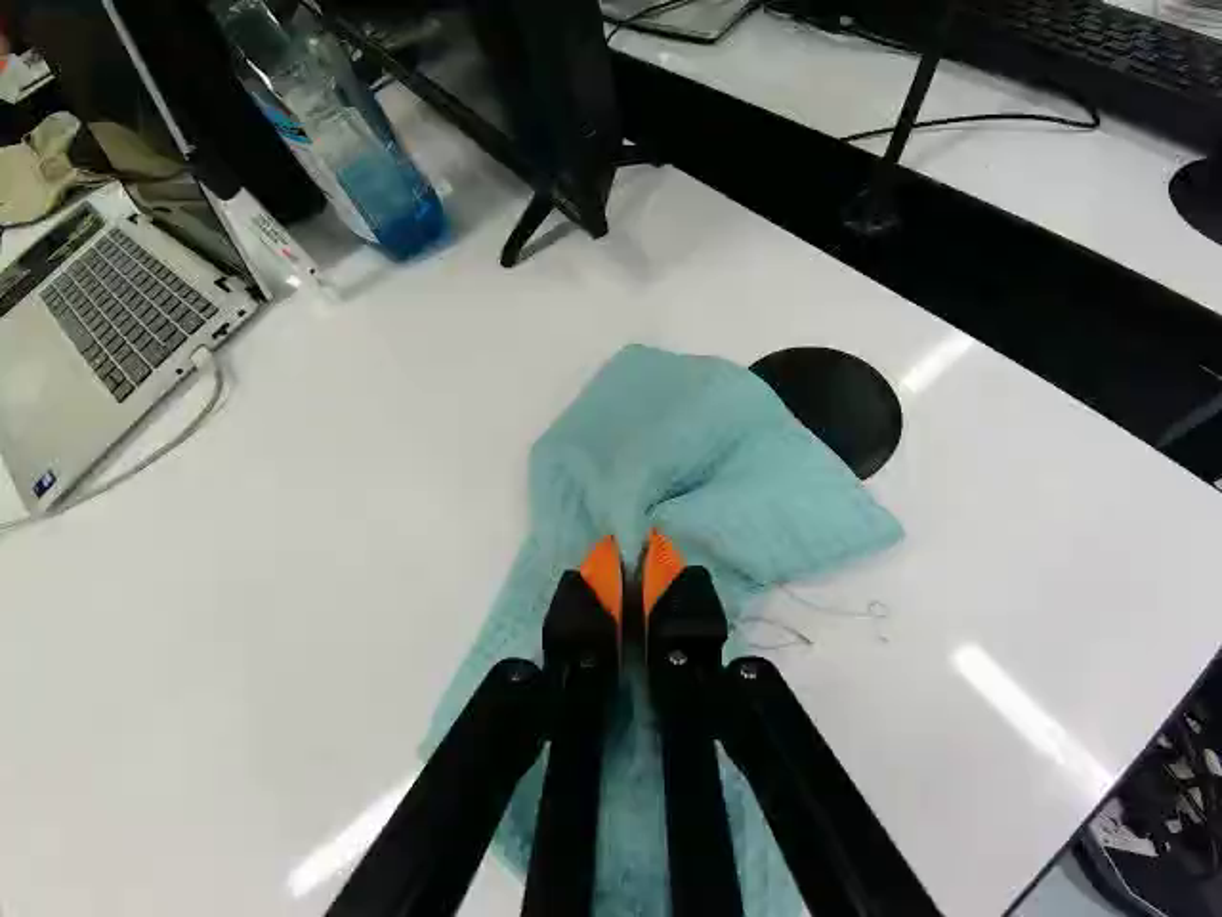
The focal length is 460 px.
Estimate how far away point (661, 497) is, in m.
0.211
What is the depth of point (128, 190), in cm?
44.1
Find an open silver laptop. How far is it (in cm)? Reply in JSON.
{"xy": [125, 316], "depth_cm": 38.7}
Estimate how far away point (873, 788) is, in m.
0.174
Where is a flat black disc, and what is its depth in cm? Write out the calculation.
Location: (835, 409)
Endpoints: (786, 347), (895, 449)
Size in pixels = √((895 - 786)² + (449 - 347)²) = 149 px
Physical size ≈ 8.2 cm
Depth = focal length · physical size / size in pixels = 460 · 8.2 / 149 = 25.3 cm
